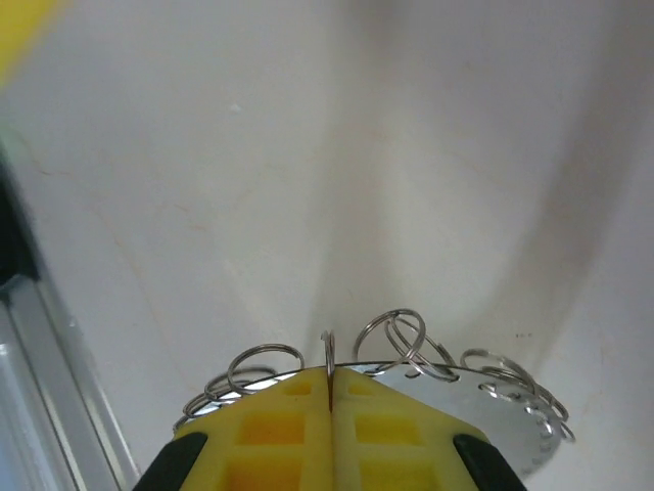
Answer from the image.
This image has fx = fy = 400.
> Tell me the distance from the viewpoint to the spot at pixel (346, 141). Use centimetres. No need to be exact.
about 22 centimetres
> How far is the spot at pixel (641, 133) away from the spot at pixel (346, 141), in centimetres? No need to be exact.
about 14 centimetres
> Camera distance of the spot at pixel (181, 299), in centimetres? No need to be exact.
about 24 centimetres
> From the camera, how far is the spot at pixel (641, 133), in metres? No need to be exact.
about 0.18 metres
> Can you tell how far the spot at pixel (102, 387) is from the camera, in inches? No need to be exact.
about 10 inches
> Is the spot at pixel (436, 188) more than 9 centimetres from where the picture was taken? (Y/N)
Y
